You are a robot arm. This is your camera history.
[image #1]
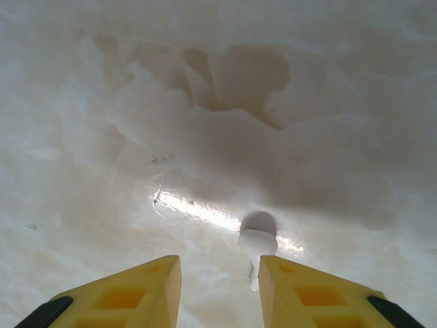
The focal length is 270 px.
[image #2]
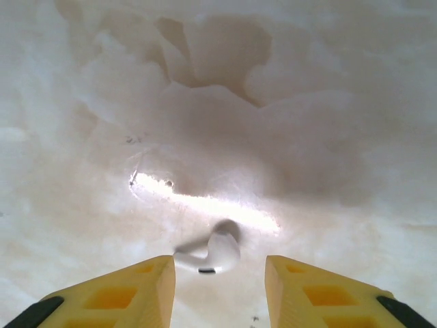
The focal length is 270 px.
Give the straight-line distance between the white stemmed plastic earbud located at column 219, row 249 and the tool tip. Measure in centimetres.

2.5

